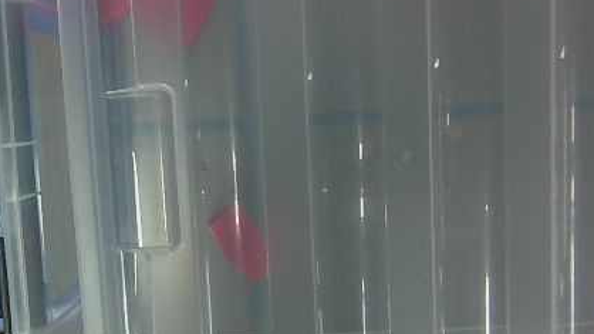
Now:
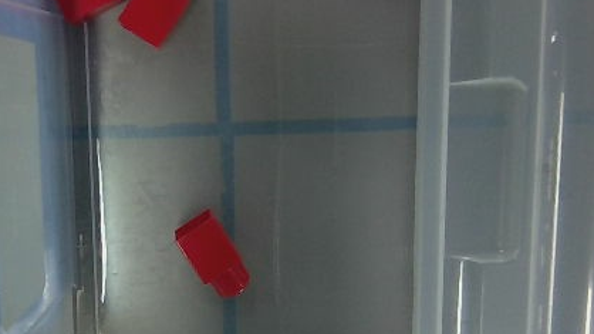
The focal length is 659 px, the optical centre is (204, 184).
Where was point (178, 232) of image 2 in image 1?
[210, 221]
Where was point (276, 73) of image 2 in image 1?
[297, 68]
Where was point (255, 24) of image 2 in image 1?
[275, 23]
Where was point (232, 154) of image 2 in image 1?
[257, 145]
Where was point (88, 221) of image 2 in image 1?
[124, 211]
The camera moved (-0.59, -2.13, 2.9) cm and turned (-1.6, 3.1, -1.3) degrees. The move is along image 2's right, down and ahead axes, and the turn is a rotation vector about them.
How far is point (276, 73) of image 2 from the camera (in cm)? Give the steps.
Same point in image 1: (297, 68)
Lens distortion: small
With the camera's turn undone = (297, 68) rotated by (1.6, -3.1, 1.3) degrees = (264, 51)
Shift in y = 51 − 73 = -22 px
Pixels from centre = 51 − 184 = -133 px
Depth = (focal length × move down − pixels from centre × move ahead) / shift = (659 × (-2.13) − (-133) × 2.9) / (-22) = (-1403.67 − (-385.7)) / (-22) = -1017.97 / (-22) = 46.3 cm
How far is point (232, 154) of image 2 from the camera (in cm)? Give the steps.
Same point in image 1: (257, 145)
Lens distortion: small
With the camera's turn undone = (257, 145) rotated by (1.6, -3.1, 1.3) degrees = (222, 127)
Shift in y = 127 − 154 = -27 px
Pixels from centre = 127 − 184 = -57 px
Depth = (focal length × move down − pixels from centre × move ahead) / shift = (659 × (-2.13) − (-57) × 2.9) / (-27) = (-1403.67 − (-165.3)) / (-27) = -1238.37 / (-27) = 45.9 cm
